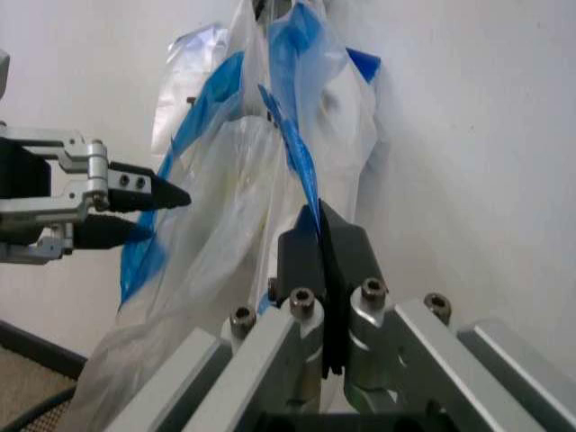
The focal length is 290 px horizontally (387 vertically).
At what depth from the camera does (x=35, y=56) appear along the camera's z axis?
1.691 feet

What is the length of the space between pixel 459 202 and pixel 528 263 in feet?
0.327

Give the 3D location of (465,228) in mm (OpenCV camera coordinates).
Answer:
(232, 11, 370)

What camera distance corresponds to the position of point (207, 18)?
16.27 inches

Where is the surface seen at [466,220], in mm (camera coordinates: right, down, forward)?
(232, 3, 368)

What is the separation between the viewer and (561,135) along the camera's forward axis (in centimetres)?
32.6

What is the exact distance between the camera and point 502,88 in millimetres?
332

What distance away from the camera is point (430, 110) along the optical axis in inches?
14.05

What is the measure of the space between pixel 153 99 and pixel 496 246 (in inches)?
20.18

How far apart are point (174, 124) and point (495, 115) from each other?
384 mm

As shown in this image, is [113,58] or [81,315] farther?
[81,315]

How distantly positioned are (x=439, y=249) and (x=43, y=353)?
813mm

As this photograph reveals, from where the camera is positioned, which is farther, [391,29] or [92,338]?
[92,338]

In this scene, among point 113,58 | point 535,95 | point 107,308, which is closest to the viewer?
point 535,95

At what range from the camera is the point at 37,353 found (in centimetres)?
65.4

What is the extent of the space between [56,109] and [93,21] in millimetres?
148

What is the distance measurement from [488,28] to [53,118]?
68.2cm

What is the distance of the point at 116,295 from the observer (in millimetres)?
561

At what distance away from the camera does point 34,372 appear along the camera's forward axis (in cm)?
64.3

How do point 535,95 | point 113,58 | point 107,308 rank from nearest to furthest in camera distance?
1. point 535,95
2. point 113,58
3. point 107,308

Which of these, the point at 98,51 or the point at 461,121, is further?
the point at 98,51

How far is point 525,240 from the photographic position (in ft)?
1.160

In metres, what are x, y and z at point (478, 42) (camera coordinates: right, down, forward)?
(0.223, -0.149, 0.331)
